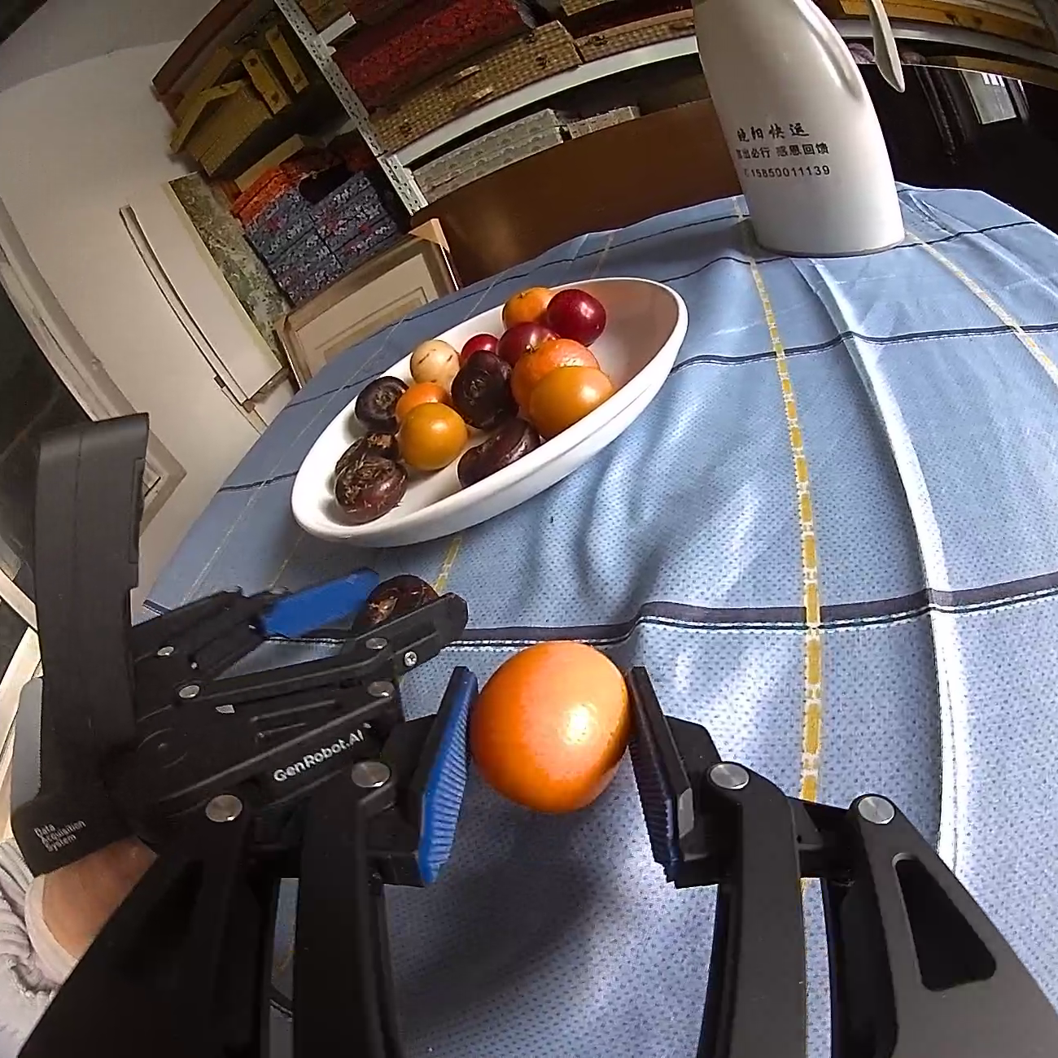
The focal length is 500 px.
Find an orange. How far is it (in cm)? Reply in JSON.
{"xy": [550, 718], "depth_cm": 9.9}
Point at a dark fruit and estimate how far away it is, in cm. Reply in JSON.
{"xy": [483, 391], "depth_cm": 26.3}
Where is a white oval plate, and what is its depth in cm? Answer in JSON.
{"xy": [636, 351], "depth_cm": 27.0}
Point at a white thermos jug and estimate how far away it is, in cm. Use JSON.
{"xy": [840, 203], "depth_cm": 25.9}
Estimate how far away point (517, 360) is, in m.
0.268
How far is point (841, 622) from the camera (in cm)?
13.1
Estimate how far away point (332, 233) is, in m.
1.176
